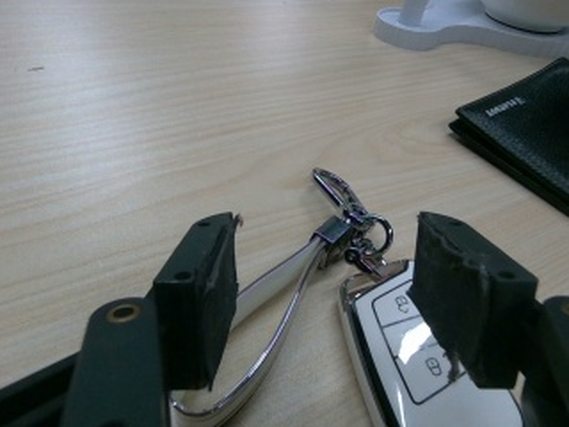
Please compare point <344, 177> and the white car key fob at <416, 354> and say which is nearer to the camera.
The white car key fob at <416, 354>

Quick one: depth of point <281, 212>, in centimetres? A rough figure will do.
Approx. 17 cm

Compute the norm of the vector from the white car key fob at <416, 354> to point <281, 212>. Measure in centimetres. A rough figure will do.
Approx. 8 cm

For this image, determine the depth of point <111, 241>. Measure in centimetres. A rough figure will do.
Approx. 15 cm

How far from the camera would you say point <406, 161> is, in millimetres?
Approx. 213 mm

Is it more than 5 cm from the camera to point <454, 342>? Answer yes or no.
Yes

